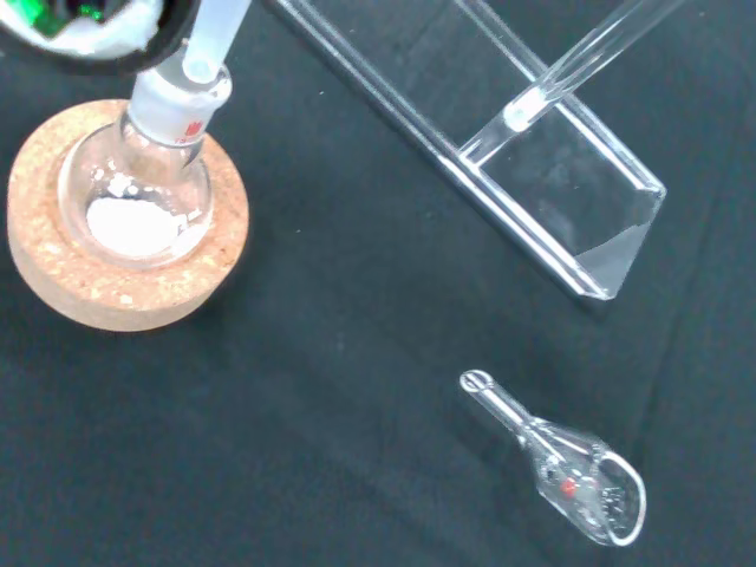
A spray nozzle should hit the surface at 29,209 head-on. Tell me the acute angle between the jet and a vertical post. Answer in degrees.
11°

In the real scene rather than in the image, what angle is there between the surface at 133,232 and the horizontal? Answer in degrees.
45°

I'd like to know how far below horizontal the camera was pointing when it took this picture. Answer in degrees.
56°

